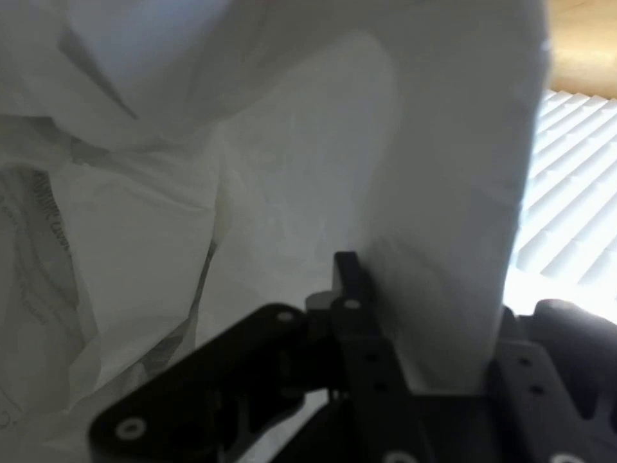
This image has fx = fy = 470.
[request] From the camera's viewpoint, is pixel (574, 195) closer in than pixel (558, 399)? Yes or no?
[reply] no
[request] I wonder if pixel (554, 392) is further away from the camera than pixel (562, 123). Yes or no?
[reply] no
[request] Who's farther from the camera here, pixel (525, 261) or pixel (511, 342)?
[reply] pixel (525, 261)
